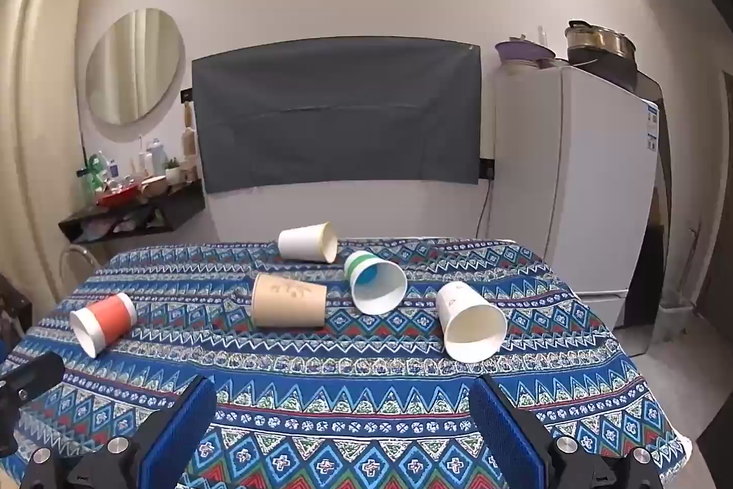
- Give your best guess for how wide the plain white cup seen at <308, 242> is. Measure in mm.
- 62 mm
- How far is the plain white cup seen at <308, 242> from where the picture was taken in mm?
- 534 mm
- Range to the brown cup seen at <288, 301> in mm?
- 369 mm
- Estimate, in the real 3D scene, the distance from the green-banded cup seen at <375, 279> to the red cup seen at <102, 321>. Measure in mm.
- 403 mm
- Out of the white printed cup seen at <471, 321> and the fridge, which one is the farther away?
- The fridge
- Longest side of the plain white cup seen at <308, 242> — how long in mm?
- 110 mm
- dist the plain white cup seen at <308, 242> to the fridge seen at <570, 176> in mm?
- 752 mm
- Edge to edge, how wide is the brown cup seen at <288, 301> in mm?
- 61 mm
